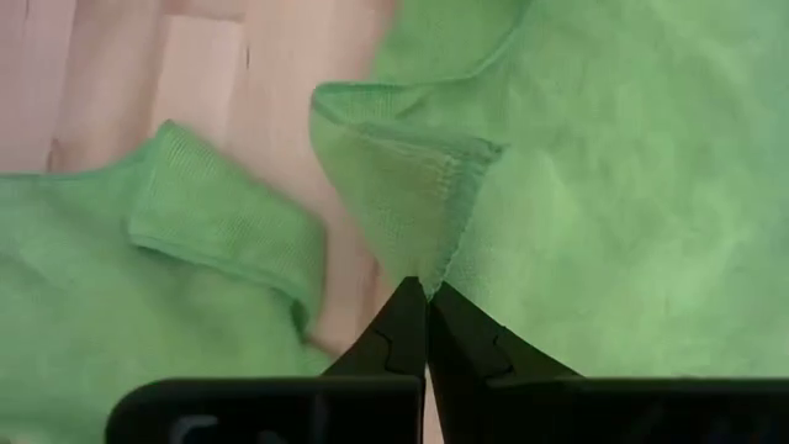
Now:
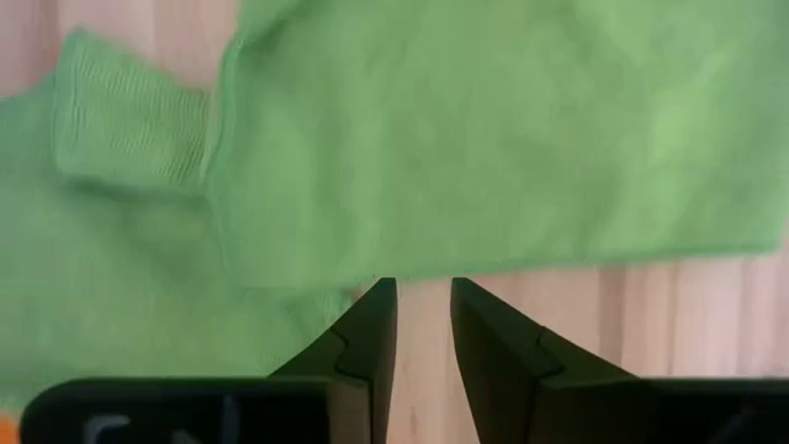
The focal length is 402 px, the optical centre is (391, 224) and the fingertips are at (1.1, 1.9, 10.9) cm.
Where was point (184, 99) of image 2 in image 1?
[248, 188]
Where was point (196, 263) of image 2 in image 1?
[230, 325]
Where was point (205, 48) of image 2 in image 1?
[267, 148]
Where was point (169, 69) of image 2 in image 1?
[237, 161]
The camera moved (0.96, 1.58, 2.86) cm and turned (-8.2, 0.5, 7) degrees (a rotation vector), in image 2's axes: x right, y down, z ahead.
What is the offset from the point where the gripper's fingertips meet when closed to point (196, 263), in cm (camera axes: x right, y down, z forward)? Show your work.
Match in image 1: (230, 325)
Lens distortion: small
Without the rotation = (230, 325) rotated by (8.2, -0.5, -7) degrees = (240, 284)
Parallax in x = 240 - 196 = 44 px
Pixels from centre = 240 - 391 = -151 px
Depth = (focal length * move right - pixels from centre * move ahead) / parallax = (402 * 0.96 - (-151) * 2.86) / 44 = (385.92 - (-431.86)) / 44 = 817.78 / 44 = 18.6 cm
Right of the camera = (x - centre x) * depth / focal length = (196 - 391) * 18.6 / 402 = -9.0 cm
Down from the camera = (y - centre y) * depth / focal length = (263 - 224) * 18.6 / 402 = 1.8 cm
Offset = (right, down, depth) - fingertips = (-9.0, 1.8, 18.6) - (1.1, 1.9, 10.9) = (-10.1, -0.1, 7.7) cm
Would the fingertips close on that exact spot? no
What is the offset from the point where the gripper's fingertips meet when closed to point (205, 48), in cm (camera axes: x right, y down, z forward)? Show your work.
Match in image 1: (267, 148)
Lens distortion: small
Without the rotation = (267, 148) rotated by (8.2, -0.5, -7) degrees = (246, 103)
Parallax in y = 103 - 48 = 55 px
Pixels from centre = 103 - 224 = -121 px
Depth = (focal length * move down - pixels from centre * move ahead) / parallax = (402 * 1.58 - (-121) * 2.86) / 55 = (635.16 - (-346.06)) / 55 = 981.22 / 55 = 17.8 cm
Right of the camera: about -8.4 cm
Down from the camera: about -7.9 cm
Offset = (right, down, depth) - fingertips = (-8.4, -7.9, 17.8) - (1.1, 1.9, 10.9) = (-9.5, -9.8, 6.9) cm
Would the fingertips close on that exact spot? no
